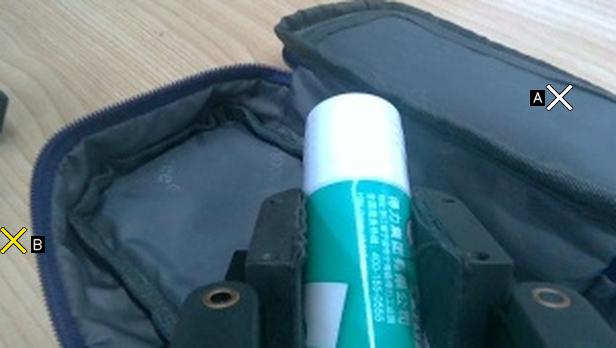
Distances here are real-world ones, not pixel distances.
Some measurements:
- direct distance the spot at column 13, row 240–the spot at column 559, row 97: 25.3 centimetres
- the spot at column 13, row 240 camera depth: 20.2 centimetres
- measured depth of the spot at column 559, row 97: 19.5 centimetres
